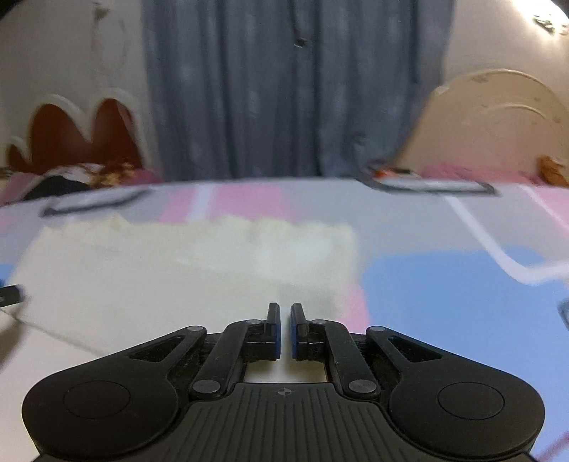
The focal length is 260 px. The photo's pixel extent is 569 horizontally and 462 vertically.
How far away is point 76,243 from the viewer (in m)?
0.264

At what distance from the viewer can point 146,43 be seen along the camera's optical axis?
78.9cm

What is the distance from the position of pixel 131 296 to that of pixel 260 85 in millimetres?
1048

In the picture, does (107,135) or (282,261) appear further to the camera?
(107,135)

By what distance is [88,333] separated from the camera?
0.556 feet

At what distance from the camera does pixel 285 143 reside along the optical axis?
114.2 cm

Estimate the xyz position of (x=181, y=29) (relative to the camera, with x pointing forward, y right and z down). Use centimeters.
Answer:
(75.5, -41.5, -88.8)

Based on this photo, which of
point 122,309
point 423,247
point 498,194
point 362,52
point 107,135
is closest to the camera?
point 122,309

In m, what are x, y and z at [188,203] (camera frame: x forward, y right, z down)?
(0.324, -0.122, -0.055)

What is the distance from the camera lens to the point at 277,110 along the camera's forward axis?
1.042 meters

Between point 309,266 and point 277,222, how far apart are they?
0.242ft

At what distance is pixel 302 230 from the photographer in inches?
10.57

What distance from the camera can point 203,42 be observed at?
80.7 centimetres

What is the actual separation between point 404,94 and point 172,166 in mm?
1108

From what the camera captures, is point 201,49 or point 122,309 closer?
point 122,309

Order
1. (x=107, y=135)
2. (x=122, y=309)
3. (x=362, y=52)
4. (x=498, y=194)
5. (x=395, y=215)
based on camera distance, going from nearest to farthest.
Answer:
(x=122, y=309), (x=395, y=215), (x=498, y=194), (x=362, y=52), (x=107, y=135)

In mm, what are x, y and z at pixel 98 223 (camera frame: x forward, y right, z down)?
(298, -253, -31)

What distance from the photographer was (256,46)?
0.856m

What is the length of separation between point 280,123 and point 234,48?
1.299 feet

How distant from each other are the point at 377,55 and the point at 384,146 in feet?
1.311

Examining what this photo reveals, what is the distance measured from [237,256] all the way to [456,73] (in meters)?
1.330

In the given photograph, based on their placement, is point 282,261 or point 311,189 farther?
point 311,189

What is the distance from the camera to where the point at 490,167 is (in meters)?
1.096
